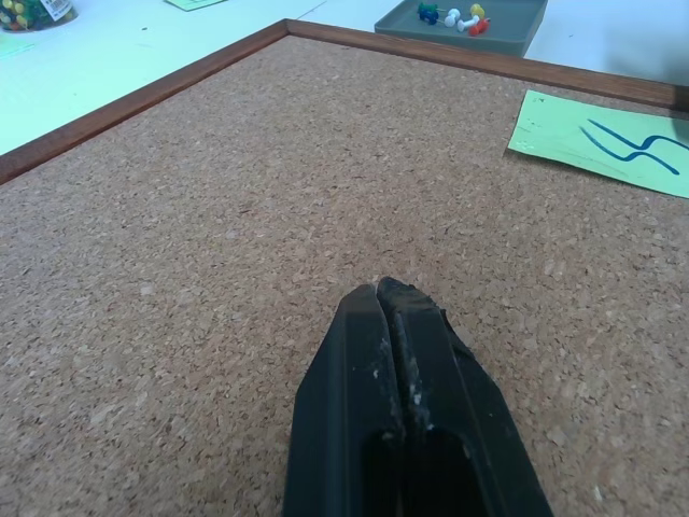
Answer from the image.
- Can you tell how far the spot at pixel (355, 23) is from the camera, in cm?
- approx. 28.6 cm
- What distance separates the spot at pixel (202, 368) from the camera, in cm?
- approx. 10.2 cm
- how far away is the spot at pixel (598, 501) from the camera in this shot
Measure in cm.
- approx. 7.8 cm
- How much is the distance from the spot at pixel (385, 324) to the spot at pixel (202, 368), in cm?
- approx. 5.1 cm
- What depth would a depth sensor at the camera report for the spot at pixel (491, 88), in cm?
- approx. 18.7 cm
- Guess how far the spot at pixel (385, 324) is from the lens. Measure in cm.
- approx. 7.7 cm
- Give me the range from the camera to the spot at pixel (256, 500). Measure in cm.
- approx. 8.2 cm
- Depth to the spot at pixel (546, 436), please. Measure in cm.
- approx. 8.6 cm
